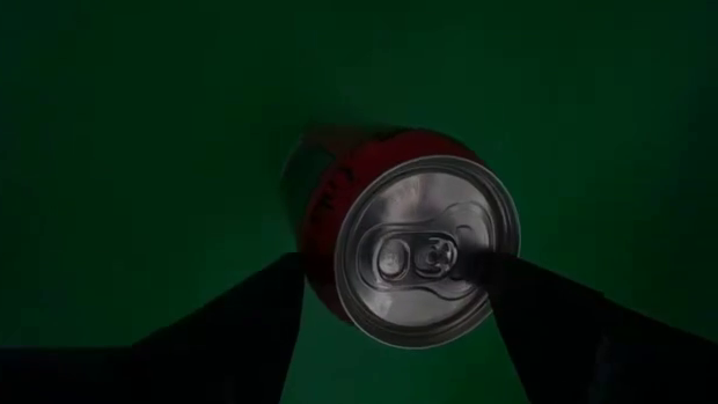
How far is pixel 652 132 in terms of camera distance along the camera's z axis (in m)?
0.253

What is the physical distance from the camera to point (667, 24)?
0.771 ft

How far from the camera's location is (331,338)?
0.761ft

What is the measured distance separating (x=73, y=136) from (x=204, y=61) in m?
0.070

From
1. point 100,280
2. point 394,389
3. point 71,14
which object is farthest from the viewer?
point 394,389

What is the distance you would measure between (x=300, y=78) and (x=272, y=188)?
0.194ft

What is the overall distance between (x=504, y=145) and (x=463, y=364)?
153 millimetres

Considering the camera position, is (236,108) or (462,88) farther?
(462,88)

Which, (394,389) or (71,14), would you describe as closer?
(71,14)

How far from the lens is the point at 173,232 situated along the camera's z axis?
0.637ft

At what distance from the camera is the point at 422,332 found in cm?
10.2

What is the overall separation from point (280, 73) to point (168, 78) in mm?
53

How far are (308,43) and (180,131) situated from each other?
0.077 meters

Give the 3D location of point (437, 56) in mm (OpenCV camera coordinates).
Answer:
(43, -80, 205)

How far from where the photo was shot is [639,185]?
0.857 ft

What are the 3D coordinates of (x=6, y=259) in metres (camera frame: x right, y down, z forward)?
(-0.171, 0.028, 0.179)

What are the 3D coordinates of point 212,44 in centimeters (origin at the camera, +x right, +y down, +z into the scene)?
(-7.0, -7.5, 17.8)

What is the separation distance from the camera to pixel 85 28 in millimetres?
164

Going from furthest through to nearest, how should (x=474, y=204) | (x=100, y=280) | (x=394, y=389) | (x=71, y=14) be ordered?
(x=394, y=389) → (x=100, y=280) → (x=71, y=14) → (x=474, y=204)

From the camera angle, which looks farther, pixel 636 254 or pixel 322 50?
pixel 636 254

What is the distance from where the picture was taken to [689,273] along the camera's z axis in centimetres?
29.4

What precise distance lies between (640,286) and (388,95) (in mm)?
248

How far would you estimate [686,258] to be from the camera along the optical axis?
28.9 centimetres
